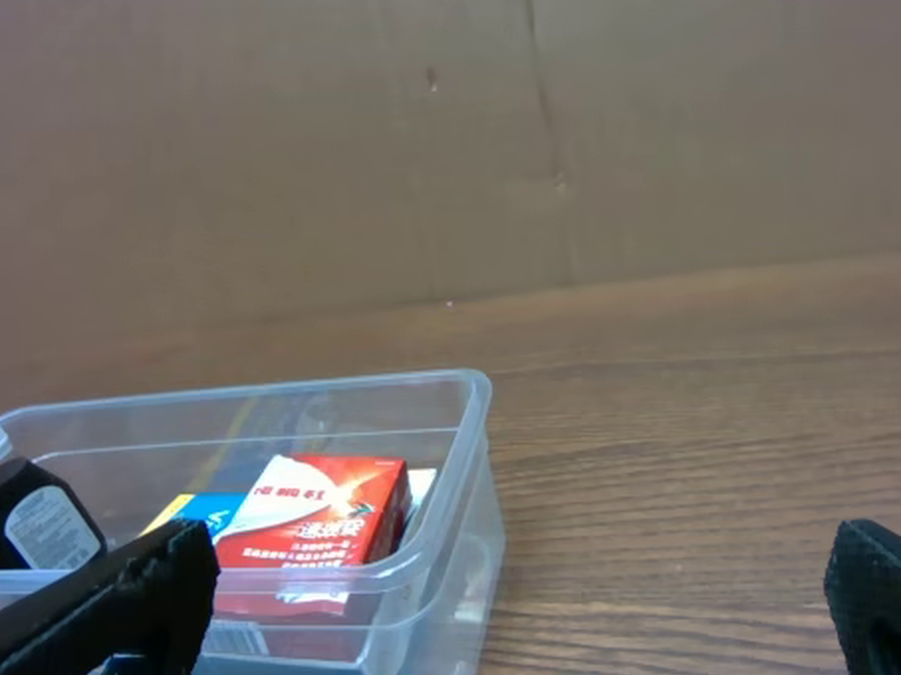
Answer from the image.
> So how far away from us is the dark bottle near (30, 523) in this picture? No need to be exact.
Around 35 centimetres
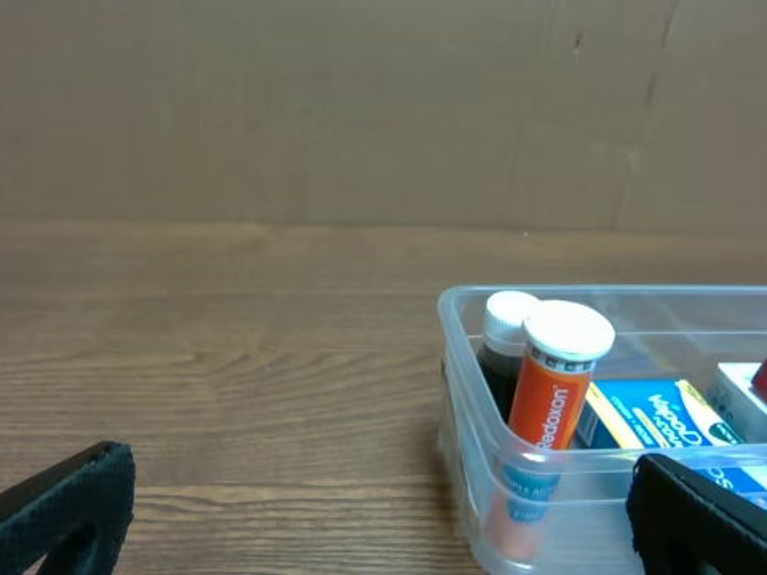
> So how far away from us is the container near (689, 326) in this picture? No need to be exact.
Around 33 centimetres
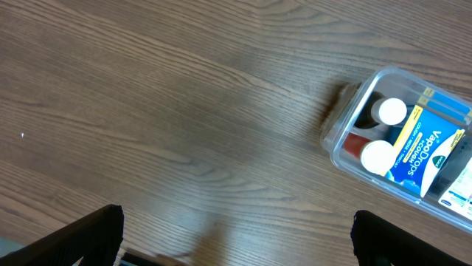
> So how far away from us is the container near (394, 83) in this picture? No need to be exact.
Around 29 centimetres
